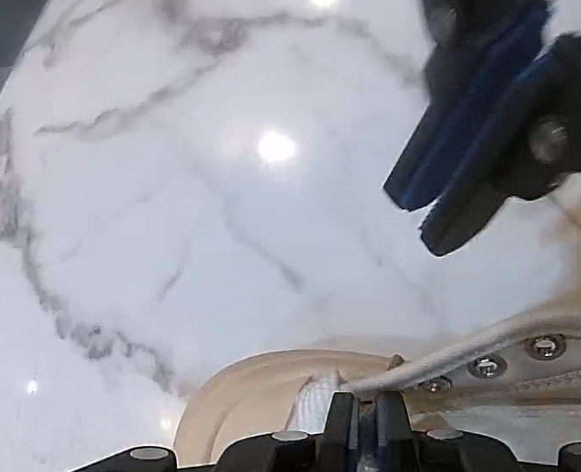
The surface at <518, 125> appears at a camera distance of 9.8 centimeters.
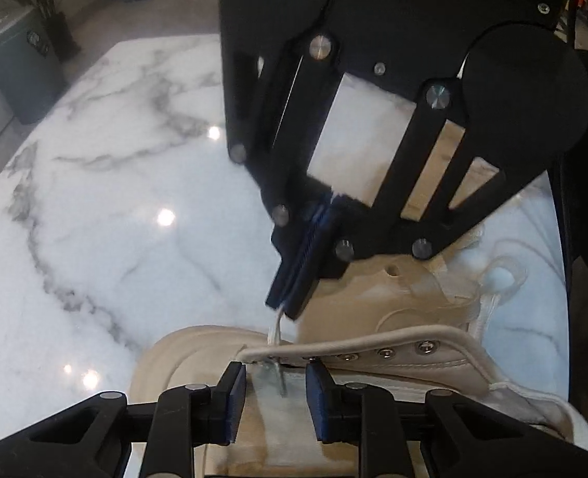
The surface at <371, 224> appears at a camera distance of 12.9 centimeters.
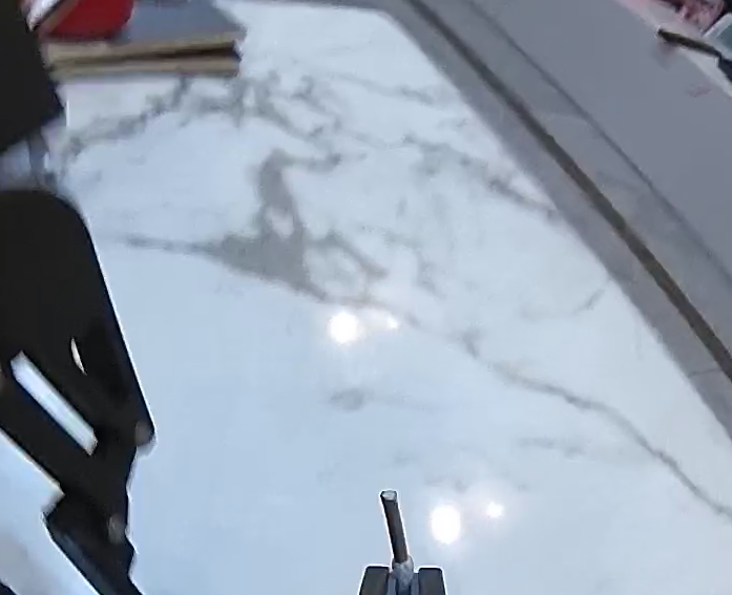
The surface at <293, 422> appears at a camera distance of 42.0 centimeters.
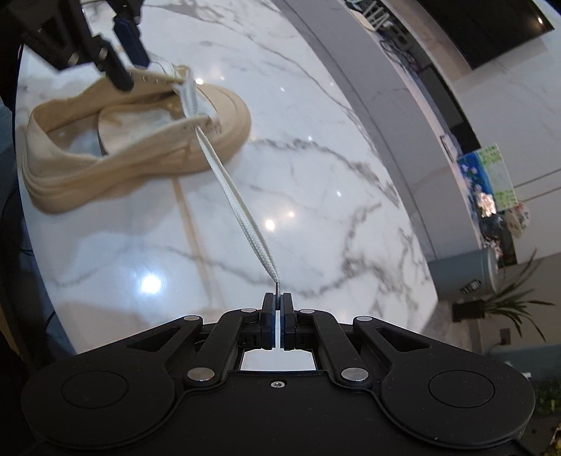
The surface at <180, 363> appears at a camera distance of 6.8 centimeters.
